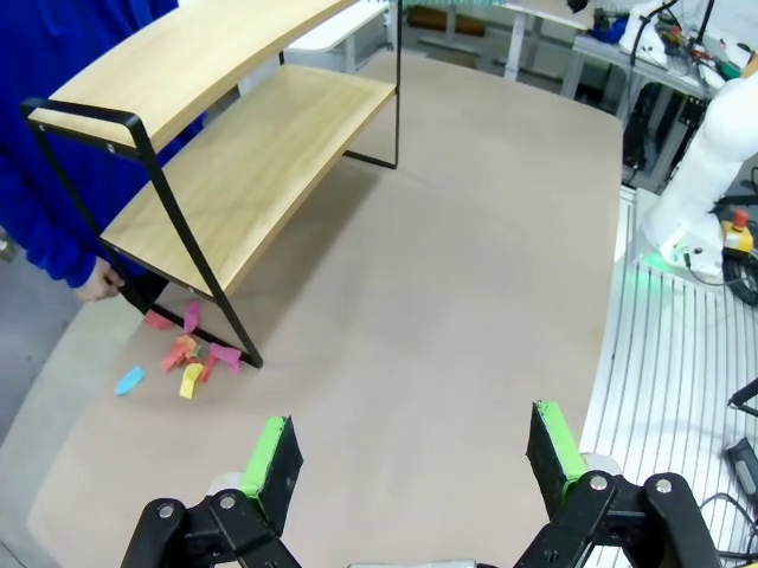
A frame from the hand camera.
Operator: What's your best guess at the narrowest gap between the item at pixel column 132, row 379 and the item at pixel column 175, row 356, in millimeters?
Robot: 29 millimetres.
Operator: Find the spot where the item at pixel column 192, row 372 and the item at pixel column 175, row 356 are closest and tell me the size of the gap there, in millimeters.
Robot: 16 millimetres.
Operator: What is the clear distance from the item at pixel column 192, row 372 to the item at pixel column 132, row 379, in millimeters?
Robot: 65 millimetres.
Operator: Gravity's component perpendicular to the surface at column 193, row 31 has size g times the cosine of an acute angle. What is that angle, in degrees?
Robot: 0°.
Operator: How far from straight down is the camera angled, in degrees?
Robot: 34°.
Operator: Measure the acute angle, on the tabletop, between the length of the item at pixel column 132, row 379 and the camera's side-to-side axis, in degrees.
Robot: 51°.
